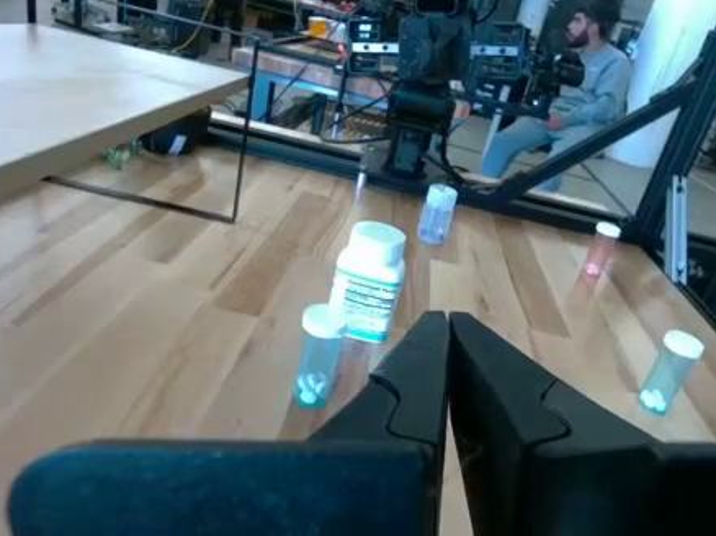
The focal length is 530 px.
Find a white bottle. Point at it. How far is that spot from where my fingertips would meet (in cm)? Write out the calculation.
Where the fingertips would meet: pixel (456, 338), depth ≈ 11.0 cm
White bottle: pixel (368, 267), depth ≈ 37.5 cm
Forward = object depth − fingertip depth = 37.5 − 11.0 = 26.5 cm
Right of the fingertips ≈ -3.7 cm
Down from the fingertips ≈ -0.4 cm
Distance = √(forward² + right² + down²) = √(26.5² + (-3.7)² + (-0.4)²) = 26.8 cm
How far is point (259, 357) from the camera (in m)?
0.359
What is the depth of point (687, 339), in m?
0.389
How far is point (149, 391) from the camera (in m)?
0.311
